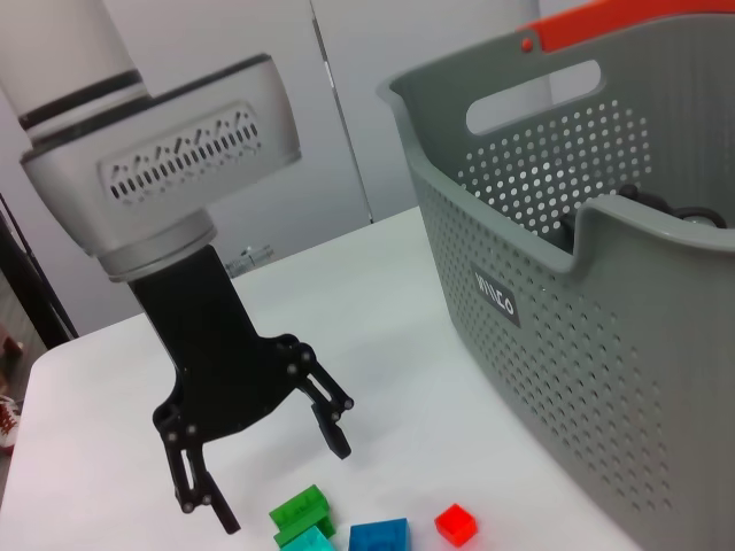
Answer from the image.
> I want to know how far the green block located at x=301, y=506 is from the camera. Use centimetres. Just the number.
40.6
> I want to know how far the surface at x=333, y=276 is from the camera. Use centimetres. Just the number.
67.8
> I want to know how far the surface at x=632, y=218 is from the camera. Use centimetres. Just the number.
21.9
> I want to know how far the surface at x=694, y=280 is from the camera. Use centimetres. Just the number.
21.3
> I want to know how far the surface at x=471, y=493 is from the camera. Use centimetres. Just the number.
39.8
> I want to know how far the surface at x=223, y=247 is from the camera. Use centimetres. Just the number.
84.4
